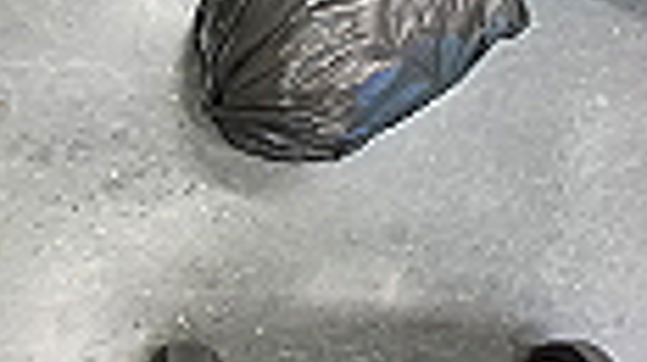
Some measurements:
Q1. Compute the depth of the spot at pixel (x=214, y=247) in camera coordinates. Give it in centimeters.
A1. 64.9

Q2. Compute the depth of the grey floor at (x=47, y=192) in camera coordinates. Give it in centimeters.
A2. 59.0

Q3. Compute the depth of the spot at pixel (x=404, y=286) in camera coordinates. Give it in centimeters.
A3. 74.6

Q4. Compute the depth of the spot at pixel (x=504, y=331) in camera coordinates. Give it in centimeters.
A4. 81.6

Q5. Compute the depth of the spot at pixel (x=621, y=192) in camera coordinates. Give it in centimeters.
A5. 92.0

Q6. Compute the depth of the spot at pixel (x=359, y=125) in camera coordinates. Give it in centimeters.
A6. 50.4

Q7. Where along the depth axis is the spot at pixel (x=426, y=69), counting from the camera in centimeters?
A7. 50.6

